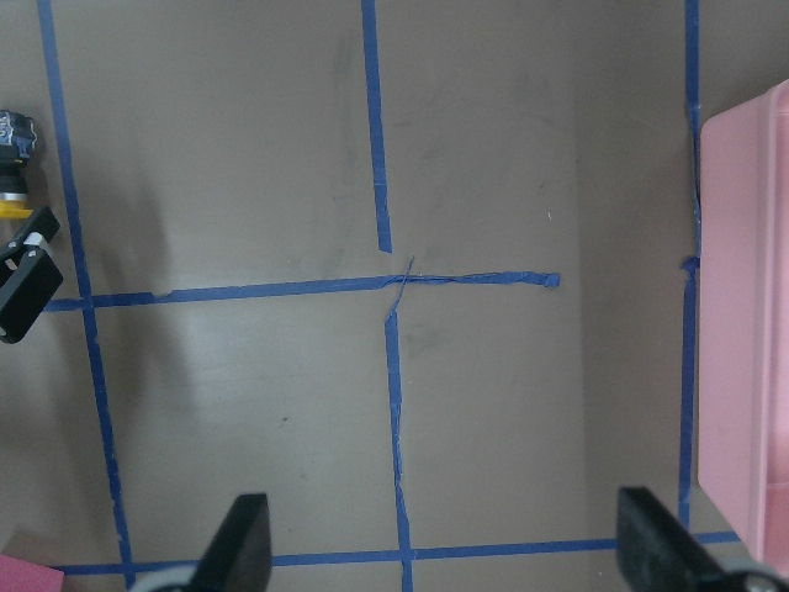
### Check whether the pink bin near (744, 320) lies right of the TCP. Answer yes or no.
yes

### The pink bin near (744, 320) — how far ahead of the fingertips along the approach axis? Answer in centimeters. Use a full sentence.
In the gripper's forward direction, the gap from the tips to the pink bin near (744, 320) measures 22 centimeters.

